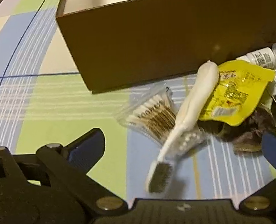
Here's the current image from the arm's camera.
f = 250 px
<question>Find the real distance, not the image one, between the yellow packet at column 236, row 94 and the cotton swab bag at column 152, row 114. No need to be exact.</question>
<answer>~89 millimeters</answer>
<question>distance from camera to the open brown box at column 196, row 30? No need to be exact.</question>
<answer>Roughly 246 millimeters.</answer>
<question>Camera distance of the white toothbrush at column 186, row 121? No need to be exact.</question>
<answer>Maybe 226 millimeters.</answer>
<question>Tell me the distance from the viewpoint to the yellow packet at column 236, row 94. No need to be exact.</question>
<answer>233 millimeters from the camera.</answer>
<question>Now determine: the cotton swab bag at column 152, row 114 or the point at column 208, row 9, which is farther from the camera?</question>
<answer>The more distant is the cotton swab bag at column 152, row 114.</answer>
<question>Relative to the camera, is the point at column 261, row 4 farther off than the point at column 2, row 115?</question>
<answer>no</answer>
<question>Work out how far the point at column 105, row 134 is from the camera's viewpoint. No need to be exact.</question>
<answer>270 millimeters, roughly.</answer>
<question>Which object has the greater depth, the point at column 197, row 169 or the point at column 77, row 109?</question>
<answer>That's the point at column 77, row 109.</answer>
